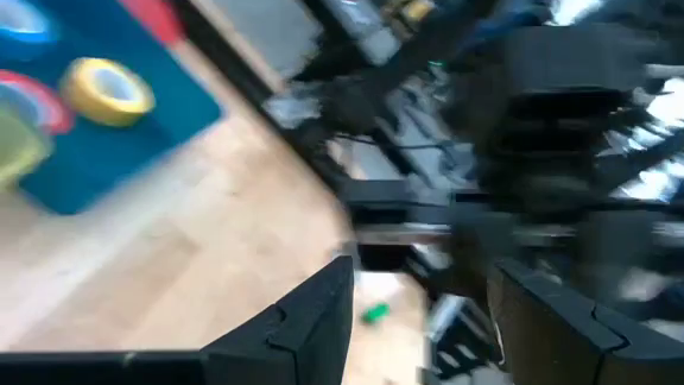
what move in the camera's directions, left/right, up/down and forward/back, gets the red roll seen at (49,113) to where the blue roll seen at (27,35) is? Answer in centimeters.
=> Left: 3.4 centimetres, up: 6.8 centimetres, forward: 2.0 centimetres
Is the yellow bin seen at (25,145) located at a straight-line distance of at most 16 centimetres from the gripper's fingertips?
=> No
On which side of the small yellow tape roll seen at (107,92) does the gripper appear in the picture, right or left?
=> Right
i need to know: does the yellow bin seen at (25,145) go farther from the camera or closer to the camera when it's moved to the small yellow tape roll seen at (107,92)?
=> Farther
